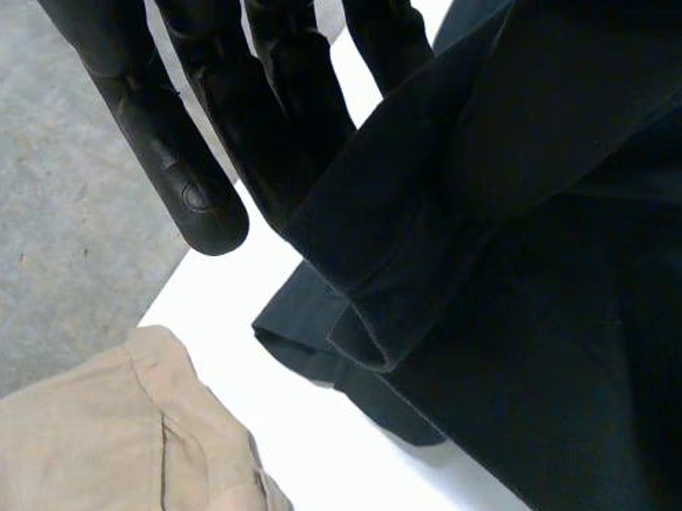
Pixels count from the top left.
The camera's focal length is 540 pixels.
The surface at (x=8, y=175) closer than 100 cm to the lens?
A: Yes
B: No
A
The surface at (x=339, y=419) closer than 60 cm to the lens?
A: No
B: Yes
B
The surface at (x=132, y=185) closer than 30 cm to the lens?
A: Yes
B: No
B
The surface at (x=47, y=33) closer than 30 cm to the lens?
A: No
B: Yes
A
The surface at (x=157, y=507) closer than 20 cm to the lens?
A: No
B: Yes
A
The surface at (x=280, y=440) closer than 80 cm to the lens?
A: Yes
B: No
A
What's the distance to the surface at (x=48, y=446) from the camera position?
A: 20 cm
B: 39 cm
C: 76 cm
B
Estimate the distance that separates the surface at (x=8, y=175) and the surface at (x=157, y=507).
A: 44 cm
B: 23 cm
A
